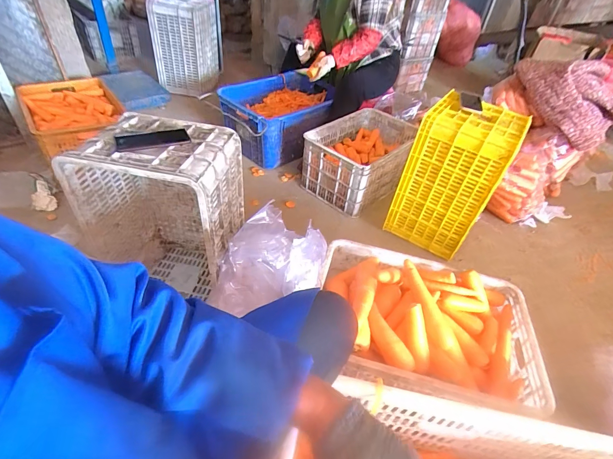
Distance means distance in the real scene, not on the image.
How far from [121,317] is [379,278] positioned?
24.47 inches

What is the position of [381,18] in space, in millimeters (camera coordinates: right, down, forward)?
(362, -1027, 1606)

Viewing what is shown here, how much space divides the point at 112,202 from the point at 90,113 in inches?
33.55

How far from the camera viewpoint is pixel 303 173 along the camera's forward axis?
5.099 feet

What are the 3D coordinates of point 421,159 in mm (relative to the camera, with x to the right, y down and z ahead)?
(403, -247, 1163)

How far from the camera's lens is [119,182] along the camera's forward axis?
943 millimetres

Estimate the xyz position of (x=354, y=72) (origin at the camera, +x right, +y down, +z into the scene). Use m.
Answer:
(0.255, -0.835, 1.759)

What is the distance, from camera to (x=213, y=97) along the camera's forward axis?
159.6 centimetres

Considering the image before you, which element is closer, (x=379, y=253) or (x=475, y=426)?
(x=475, y=426)

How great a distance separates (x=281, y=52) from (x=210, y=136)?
4.700ft

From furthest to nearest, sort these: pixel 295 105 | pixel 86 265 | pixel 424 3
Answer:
pixel 424 3
pixel 295 105
pixel 86 265

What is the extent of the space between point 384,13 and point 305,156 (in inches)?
32.55

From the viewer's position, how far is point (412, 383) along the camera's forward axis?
26.50 inches

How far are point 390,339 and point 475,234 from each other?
3.139 ft

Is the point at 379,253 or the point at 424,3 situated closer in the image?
the point at 379,253

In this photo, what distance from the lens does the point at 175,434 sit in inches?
9.91

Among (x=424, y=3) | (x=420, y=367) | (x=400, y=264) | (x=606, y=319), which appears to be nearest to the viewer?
(x=420, y=367)

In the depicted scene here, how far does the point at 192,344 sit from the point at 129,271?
102mm

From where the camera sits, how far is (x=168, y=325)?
0.340 metres

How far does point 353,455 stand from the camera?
28.1 centimetres

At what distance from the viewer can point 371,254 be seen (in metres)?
0.950

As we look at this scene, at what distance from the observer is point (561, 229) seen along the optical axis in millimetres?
1568

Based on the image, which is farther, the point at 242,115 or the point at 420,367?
the point at 242,115
